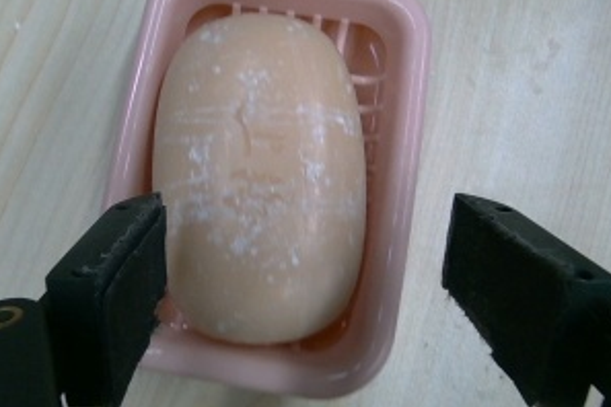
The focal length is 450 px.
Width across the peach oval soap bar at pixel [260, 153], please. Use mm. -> 56 mm
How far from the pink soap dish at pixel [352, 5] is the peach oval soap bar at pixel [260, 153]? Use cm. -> 6.0 cm
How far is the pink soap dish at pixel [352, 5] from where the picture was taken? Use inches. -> 5.4 in
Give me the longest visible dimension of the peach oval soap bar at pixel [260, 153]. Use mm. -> 89 mm
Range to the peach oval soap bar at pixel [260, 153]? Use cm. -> 11.3 cm
